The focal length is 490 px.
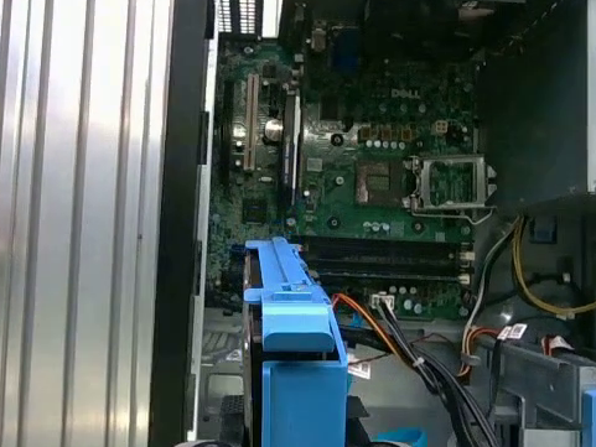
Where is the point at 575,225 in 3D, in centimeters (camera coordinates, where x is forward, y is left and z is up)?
(47.2, -25.4, -0.2)

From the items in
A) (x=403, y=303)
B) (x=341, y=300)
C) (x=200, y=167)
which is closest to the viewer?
(x=200, y=167)

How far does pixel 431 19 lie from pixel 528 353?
0.783 feet

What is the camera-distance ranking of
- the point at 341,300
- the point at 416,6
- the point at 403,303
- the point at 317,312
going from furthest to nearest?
the point at 403,303 → the point at 341,300 → the point at 416,6 → the point at 317,312

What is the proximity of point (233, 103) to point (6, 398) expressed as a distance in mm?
338

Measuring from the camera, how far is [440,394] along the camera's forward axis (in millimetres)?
378

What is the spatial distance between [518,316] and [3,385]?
47.2cm

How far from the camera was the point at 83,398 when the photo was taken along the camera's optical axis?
0.428 m

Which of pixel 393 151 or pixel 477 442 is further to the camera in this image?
pixel 393 151

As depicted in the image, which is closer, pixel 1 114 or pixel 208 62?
pixel 208 62

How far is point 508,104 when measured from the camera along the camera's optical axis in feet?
1.371

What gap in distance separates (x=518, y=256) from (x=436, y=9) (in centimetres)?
21.7

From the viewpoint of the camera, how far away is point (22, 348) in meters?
0.427

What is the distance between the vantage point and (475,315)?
0.438 metres

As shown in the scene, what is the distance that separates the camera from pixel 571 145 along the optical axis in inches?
13.16

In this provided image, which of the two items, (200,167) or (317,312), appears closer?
(317,312)

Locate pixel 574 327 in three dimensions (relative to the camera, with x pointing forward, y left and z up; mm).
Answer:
(448, -242, -91)

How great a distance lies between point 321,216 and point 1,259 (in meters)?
0.297

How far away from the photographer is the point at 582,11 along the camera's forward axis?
0.331 meters

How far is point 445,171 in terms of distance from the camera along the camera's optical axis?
1.492 ft

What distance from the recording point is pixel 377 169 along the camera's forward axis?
0.449 metres

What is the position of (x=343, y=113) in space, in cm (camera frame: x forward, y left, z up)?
(45.2, -4.1, 10.0)

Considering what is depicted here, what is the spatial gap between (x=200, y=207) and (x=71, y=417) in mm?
279
